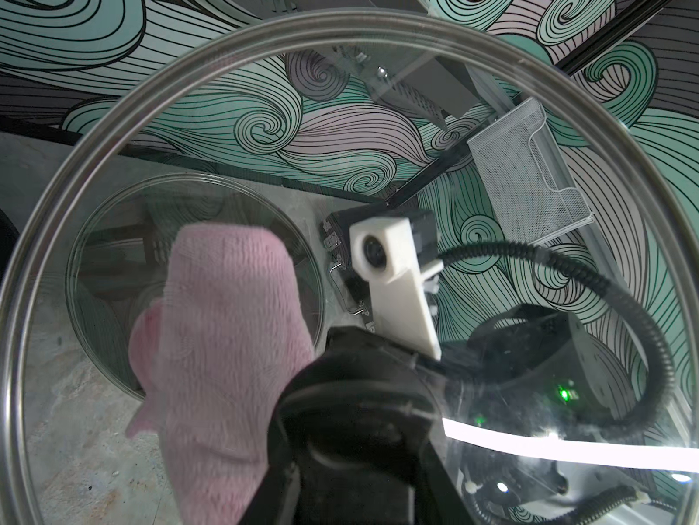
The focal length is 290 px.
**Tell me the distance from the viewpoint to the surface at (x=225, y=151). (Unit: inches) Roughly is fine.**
23 in

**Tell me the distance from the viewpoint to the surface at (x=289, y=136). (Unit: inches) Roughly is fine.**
24 in

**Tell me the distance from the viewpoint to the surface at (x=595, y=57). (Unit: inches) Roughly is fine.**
23 in

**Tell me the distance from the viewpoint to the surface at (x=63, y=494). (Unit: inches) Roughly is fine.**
12 in

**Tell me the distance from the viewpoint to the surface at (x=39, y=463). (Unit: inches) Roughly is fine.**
12 in

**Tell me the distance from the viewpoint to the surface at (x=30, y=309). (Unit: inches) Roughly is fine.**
5 in

